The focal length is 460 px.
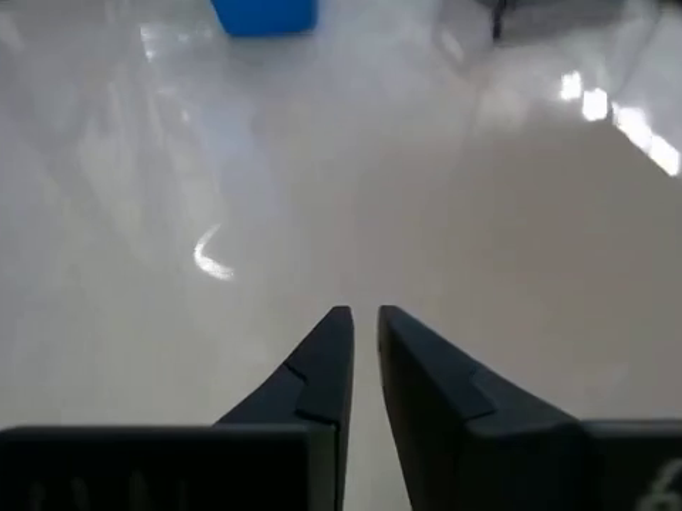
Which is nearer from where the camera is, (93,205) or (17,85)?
(93,205)

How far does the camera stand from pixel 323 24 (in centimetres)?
46.9

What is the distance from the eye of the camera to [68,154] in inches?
14.77

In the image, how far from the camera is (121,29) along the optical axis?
19.20 inches

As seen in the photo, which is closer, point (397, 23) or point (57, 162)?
point (57, 162)

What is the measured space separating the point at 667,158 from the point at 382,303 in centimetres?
24.4

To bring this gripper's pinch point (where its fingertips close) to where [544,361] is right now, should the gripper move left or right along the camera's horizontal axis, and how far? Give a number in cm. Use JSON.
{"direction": "right", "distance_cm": 10.5}

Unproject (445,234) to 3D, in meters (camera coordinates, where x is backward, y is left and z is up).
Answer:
(-0.310, -0.070, 0.014)

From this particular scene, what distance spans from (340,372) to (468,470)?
2.3 centimetres

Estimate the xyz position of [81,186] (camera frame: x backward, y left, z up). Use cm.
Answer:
(-35.2, 20.1, 5.3)

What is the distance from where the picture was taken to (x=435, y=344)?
0.282 feet

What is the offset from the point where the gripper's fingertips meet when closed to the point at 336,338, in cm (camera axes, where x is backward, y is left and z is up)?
(2.3, 0.9, 0.3)

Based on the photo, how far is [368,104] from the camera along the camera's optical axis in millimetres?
391

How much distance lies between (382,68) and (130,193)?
9.62 inches

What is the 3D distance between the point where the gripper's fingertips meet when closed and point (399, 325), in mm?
15

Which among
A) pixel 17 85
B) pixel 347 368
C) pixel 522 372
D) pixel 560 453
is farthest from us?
pixel 17 85

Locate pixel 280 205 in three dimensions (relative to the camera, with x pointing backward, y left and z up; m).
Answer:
(-0.331, 0.043, 0.036)

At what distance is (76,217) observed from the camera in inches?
13.14

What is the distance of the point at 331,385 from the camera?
0.226ft

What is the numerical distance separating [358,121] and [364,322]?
0.183 m

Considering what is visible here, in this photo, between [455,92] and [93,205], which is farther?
[455,92]

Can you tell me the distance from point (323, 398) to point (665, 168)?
37.0cm

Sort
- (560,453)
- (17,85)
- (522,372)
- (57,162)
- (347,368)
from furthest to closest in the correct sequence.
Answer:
(17,85) → (57,162) → (522,372) → (347,368) → (560,453)

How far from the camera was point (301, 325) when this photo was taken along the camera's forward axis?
0.906ft

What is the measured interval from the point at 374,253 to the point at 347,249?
1.8 cm

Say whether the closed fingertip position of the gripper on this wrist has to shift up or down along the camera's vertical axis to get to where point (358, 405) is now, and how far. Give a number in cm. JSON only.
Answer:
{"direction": "down", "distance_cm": 6.2}

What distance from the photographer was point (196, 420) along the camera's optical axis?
9.70 inches
